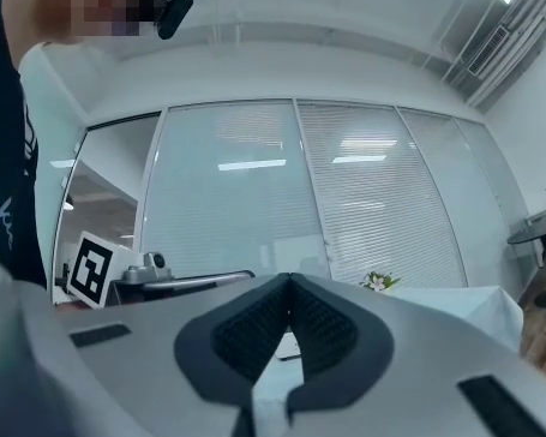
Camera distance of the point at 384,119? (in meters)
Close to 1.400m.
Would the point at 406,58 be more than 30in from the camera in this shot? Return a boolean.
true
